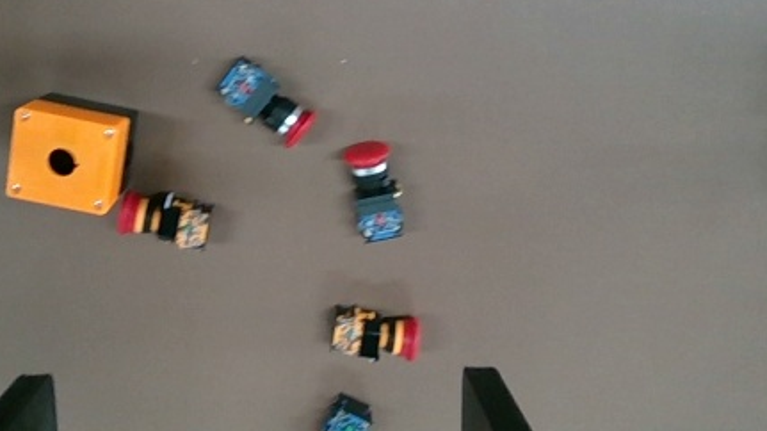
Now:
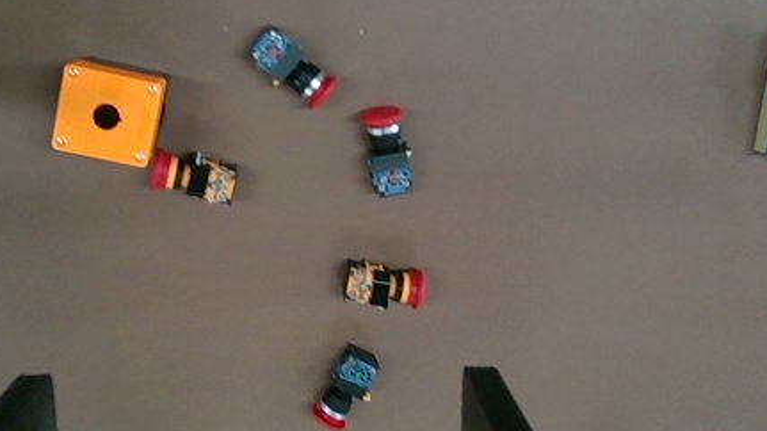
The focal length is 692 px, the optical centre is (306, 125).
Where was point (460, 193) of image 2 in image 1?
[459, 235]
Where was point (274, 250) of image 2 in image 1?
[256, 295]
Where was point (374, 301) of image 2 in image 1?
[363, 353]
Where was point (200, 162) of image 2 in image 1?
[170, 205]
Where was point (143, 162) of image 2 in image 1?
[103, 210]
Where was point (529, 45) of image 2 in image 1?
[535, 72]
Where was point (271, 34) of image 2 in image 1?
[240, 68]
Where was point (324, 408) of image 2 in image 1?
out of view
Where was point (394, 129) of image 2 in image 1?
[380, 168]
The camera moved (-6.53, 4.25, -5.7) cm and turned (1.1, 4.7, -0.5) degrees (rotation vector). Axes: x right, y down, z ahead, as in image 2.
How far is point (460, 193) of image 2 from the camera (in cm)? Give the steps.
In image 1: (459, 235)
Lens distortion: small
With the camera's turn undone = (459, 235) rotated by (-1.1, -4.7, 0.5) degrees = (400, 248)
Shift in x = 400 − 460 = -60 px
Pixels from centre = 400 − 306 = 94 px
Depth = (focal length × move right − pixels from centre × move ahead) / shift = (692 × (-6.53) − 94 × (-5.7)) / (-60) = (-4518.76 − (-535.8)) / (-60) = -3982.96 / (-60) = 66.4 cm
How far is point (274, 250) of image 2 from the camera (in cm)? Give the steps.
In image 1: (256, 295)
Lens distortion: small
With the camera's turn undone = (256, 295) rotated by (-1.1, -4.7, 0.5) degrees = (197, 310)
Shift in x = 197 − 274 = -77 px
Pixels from centre = 197 − 306 = -109 px
Depth = (focal length × move right − pixels from centre × move ahead) / shift = (692 × (-6.53) − (-109) × (-5.7)) / (-77) = (-4518.76 − 621.3) / (-77) = -5140.06 / (-77) = 66.8 cm
